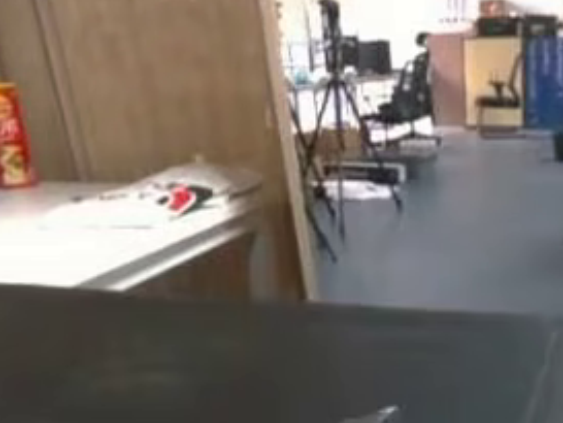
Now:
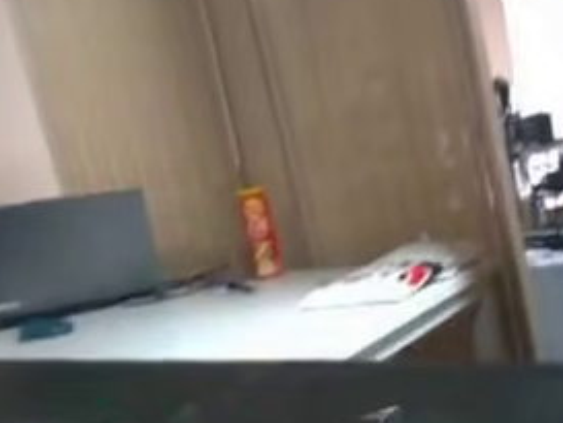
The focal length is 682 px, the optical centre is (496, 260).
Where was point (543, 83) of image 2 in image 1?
[380, 8]
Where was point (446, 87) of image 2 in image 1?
[239, 0]
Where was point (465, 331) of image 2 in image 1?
[238, 264]
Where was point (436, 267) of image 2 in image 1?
[204, 192]
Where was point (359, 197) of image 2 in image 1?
[134, 107]
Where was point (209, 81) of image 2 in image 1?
out of view
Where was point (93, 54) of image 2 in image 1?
out of view
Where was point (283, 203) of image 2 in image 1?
[42, 103]
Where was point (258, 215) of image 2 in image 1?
[5, 115]
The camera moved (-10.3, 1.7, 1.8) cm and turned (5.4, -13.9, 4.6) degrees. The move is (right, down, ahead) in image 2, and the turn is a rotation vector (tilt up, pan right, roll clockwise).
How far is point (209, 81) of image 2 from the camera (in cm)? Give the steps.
In image 1: out of view, so can't triangulate
Depth ~ 199.4 cm
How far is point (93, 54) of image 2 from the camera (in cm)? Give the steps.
In image 1: out of view, so can't triangulate
Depth ~ 180.9 cm
